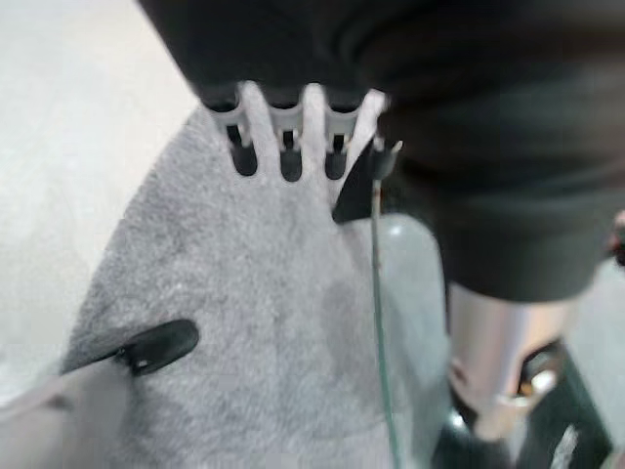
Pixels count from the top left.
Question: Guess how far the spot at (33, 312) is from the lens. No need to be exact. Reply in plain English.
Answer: The spot at (33, 312) appears at a camera distance of 0.51 m.

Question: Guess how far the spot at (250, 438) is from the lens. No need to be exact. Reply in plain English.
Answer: The spot at (250, 438) appears at a camera distance of 0.55 m.

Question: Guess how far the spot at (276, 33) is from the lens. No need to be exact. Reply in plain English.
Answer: The spot at (276, 33) appears at a camera distance of 0.07 m.

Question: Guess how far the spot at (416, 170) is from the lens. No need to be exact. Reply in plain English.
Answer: The spot at (416, 170) appears at a camera distance of 0.06 m.

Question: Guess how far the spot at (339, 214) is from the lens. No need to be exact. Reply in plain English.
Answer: The spot at (339, 214) appears at a camera distance of 0.73 m.

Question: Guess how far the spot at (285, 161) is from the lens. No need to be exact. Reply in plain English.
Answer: The spot at (285, 161) appears at a camera distance of 0.17 m.

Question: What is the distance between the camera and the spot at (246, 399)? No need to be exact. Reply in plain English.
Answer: The distance from the camera to the spot at (246, 399) comes out to 0.56 m.

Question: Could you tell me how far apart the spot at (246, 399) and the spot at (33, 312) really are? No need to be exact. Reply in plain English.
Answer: The distance of the spot at (246, 399) from the spot at (33, 312) is about 0.38 m.

